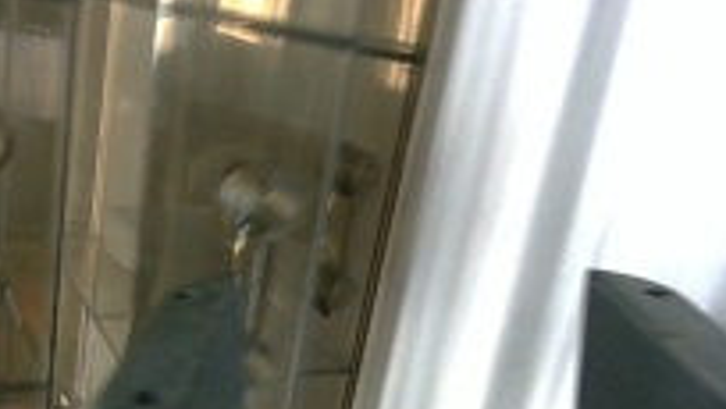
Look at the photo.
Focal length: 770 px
what is distance of the little handle at pixel (250, 232) to the camera
A. 0.077m
B. 0.150m
Answer:
B
Could you estimate how far point (151, 161) is from the camera?
A. 0.140m
B. 0.069m
C. 0.283m
D. 0.034m
Answer:
A
how far is it the little handle at pixel (250, 232) to point (599, 307)
A. 0.055m
B. 0.077m
Answer:
B
Checking: how far is point (172, 58) from my camera right now?
A. 0.077m
B. 0.137m
Answer:
B
Which has the lower depth value, point (564, 48) or point (599, 307)?
A. point (564, 48)
B. point (599, 307)
Answer:
B
What's the distance between point (332, 1) and point (55, 403)?
A. 0.056m
B. 0.034m
C. 0.091m
D. 0.021m
Answer:
C
